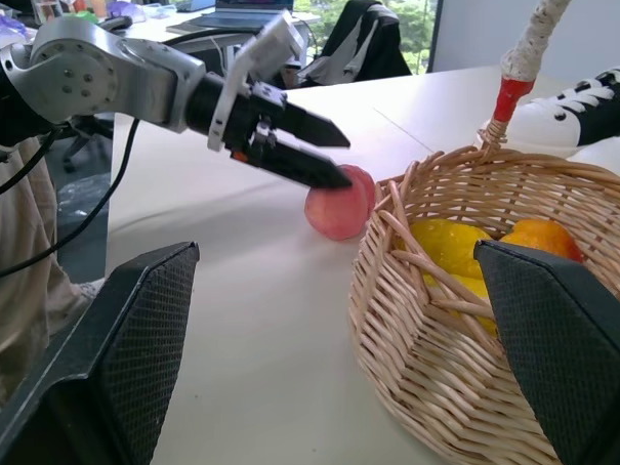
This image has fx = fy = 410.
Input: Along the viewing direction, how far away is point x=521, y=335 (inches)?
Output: ~3.3 in.
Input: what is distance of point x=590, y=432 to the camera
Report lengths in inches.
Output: ~2.5 in.
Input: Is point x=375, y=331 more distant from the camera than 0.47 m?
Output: Nope.
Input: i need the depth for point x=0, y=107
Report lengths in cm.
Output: ~27.0 cm.
